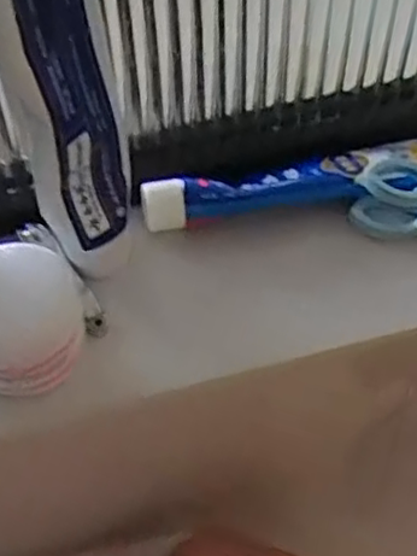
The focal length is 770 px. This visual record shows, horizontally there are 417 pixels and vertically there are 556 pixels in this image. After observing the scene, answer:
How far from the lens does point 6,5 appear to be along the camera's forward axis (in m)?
0.265

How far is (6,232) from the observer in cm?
40.2

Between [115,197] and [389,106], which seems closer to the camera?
[115,197]

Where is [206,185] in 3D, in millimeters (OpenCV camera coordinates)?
(-1, -48, 399)

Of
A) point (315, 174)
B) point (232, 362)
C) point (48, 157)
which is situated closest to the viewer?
point (48, 157)

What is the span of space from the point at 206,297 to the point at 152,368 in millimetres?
45

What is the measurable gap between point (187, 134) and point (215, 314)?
0.109 m

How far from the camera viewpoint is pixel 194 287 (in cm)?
38.5

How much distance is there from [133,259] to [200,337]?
0.052 m

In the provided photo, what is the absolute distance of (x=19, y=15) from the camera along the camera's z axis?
27.0 cm

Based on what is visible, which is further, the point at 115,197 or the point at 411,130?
the point at 411,130

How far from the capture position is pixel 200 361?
1.199 ft

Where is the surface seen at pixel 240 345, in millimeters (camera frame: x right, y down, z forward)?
(15, 31, 369)

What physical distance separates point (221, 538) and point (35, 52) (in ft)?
0.882

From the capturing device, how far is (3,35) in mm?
275

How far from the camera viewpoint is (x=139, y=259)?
0.386m

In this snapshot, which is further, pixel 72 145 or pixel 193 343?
pixel 193 343

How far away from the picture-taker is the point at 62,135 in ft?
1.031

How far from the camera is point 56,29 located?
292mm

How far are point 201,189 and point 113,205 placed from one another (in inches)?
1.99

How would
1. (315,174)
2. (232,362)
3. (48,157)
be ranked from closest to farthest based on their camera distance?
(48,157)
(232,362)
(315,174)

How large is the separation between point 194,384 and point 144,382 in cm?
2.3

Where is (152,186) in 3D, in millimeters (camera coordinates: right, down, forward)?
(-29, -47, 389)
